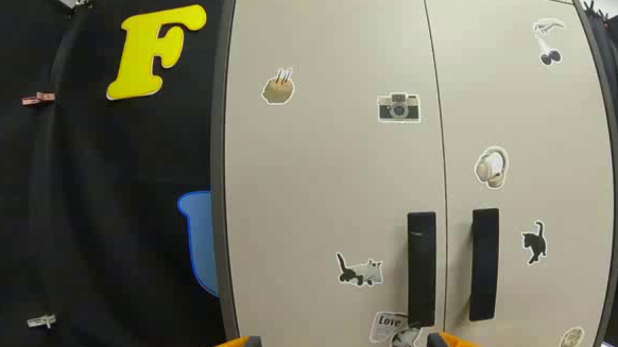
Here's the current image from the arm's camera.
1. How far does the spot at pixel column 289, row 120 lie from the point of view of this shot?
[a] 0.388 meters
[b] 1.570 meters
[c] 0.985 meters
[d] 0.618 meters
[a]
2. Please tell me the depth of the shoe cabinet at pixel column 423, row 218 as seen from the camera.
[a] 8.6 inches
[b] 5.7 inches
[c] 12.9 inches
[c]
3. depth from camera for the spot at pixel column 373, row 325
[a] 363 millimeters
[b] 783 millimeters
[a]
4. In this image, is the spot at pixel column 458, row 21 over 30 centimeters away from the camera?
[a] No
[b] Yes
[b]
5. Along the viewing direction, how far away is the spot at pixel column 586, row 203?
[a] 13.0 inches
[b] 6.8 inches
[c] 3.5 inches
[a]
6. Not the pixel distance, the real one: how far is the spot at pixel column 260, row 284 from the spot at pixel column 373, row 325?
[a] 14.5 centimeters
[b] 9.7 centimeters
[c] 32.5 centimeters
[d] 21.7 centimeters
[a]
